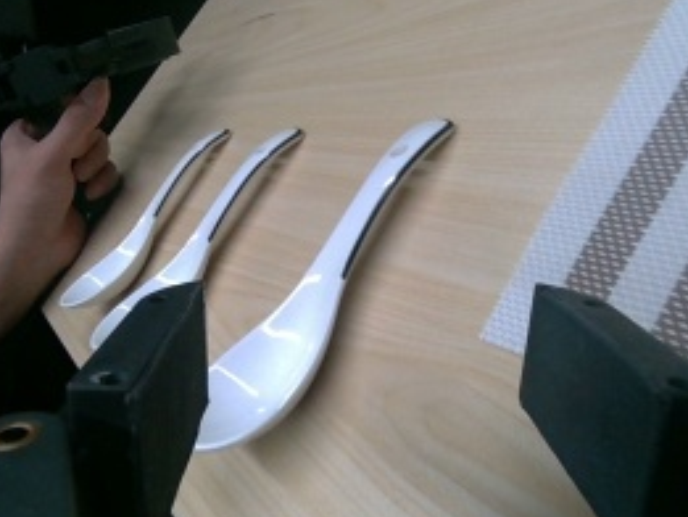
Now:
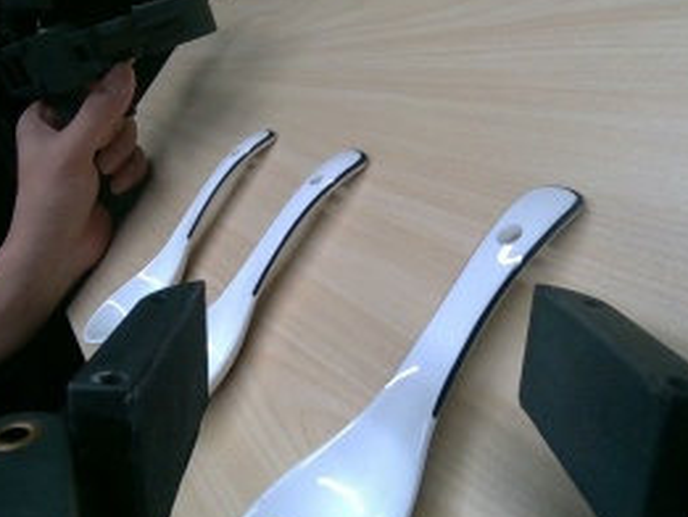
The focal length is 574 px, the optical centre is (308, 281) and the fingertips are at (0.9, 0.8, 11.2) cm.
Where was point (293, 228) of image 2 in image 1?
[239, 190]
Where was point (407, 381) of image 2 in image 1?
[322, 270]
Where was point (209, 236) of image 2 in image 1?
[173, 217]
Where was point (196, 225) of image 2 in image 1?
[161, 206]
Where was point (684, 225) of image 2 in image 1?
[539, 132]
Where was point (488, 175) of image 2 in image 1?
[390, 125]
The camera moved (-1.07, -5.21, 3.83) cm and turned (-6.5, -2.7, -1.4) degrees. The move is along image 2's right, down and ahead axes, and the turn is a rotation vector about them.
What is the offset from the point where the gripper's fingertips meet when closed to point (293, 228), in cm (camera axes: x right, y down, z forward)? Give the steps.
Same point in image 1: (239, 190)
Lens distortion: small
Corrected for the turn = (239, 190) rotated by (6.5, 2.7, 1.4) degrees = (268, 121)
Disparity in y = 121 - 228 = -107 px
Pixels from centre = 121 - 281 = -160 px
Depth = (focal length * move down - pixels from centre * move ahead) / disparity = (574 * (-5.21) - (-160) * 3.83) / (-107) = (-2990.54 - (-612.8)) / (-107) = -2377.74 / (-107) = 22.2 cm
Right of the camera = (x - centre x) * depth / focal length = (293 - 308) * 22.2 / 574 = -0.6 cm
Down from the camera = (y - centre y) * depth / focal length = (228 - 281) * 22.2 / 574 = -2.0 cm
From the fingertips = (right, down, depth) - fingertips = (-0.6, -2.0, 22.2) - (0.9, 0.8, 11.2) = (-1.5, -2.8, 11.0) cm
Would the fingertips close on that exact spot? no
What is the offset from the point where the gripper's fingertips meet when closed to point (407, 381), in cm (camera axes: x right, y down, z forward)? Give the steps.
Same point in image 1: (322, 270)
Lens distortion: small
Corrected for the turn = (322, 270) rotated by (6.5, 2.7, 1.4) degrees = (350, 205)
Disparity in y = 205 - 381 = -176 px
Pixels from centre = 205 - 281 = -76 px
Depth = (focal length * move down - pixels from centre * move ahead) / disparity = (574 * (-5.21) - (-76) * 3.83) / (-176) = (-2990.54 - (-291.08)) / (-176) = -2699.46 / (-176) = 15.3 cm
Right of the camera = (x - centre x) * depth / focal length = (407 - 308) * 15.3 / 574 = 2.6 cm
Down from the camera = (y - centre y) * depth / focal length = (381 - 281) * 15.3 / 574 = 2.7 cm
From the fingertips = (right, down, depth) - fingertips = (2.6, 2.7, 15.3) - (0.9, 0.8, 11.2) = (1.7, 1.9, 4.1) cm
Would the fingertips close on that exact spot? no
